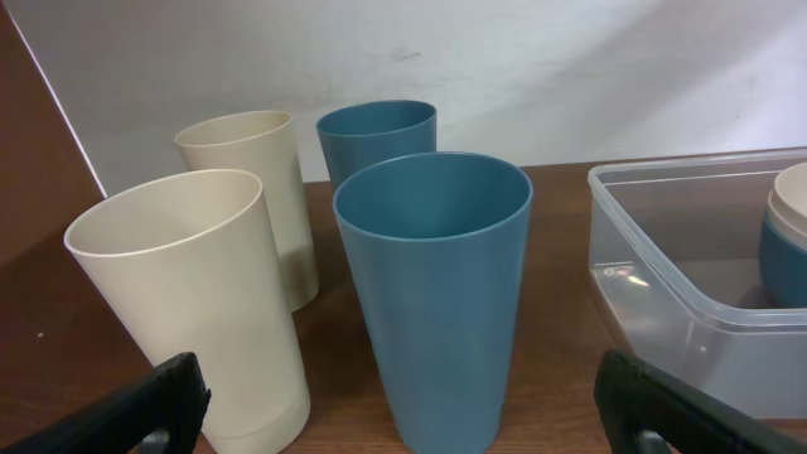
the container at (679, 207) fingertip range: 35.6 cm
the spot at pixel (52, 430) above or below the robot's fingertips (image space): Below
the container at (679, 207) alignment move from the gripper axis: Right by 23.8 cm; down by 6.7 cm
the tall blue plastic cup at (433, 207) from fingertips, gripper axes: Right by 1.7 cm; down by 2.3 cm; forward by 15.0 cm
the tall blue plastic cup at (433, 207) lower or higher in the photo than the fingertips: Higher
